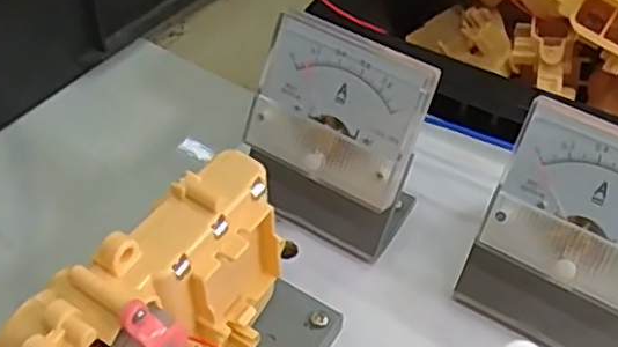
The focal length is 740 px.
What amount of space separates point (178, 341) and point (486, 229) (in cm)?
11.5

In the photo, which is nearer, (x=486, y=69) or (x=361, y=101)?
(x=361, y=101)

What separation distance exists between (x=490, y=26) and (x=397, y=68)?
157 millimetres

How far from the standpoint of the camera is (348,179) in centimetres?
27.5

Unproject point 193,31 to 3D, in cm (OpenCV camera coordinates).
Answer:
(-8.1, -10.0, 52.1)

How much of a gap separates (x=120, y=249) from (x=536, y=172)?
140 mm

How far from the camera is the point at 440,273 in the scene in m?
0.291

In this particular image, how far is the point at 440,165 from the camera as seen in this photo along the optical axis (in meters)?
0.322

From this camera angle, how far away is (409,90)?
10.26 inches

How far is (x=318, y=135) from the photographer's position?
0.279 m

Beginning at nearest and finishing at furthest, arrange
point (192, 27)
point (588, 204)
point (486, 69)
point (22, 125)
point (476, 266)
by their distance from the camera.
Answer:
point (588, 204)
point (476, 266)
point (486, 69)
point (22, 125)
point (192, 27)

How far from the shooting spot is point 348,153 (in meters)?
0.276

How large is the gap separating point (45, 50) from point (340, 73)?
0.227 meters

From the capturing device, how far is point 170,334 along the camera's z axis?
19.3 cm

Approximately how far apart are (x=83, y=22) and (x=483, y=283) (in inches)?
11.27

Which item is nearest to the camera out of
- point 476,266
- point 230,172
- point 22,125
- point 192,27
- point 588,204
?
point 230,172

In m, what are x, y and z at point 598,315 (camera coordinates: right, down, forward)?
(0.100, 0.049, 0.252)

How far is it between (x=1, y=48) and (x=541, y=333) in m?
0.308

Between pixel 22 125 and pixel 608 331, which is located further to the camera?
pixel 22 125

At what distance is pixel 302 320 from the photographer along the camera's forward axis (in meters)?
0.265

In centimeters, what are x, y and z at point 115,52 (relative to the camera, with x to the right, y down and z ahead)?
(-12.2, -7.7, 46.9)

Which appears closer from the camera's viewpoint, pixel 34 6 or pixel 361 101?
pixel 361 101

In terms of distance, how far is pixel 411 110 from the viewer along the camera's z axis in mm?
262
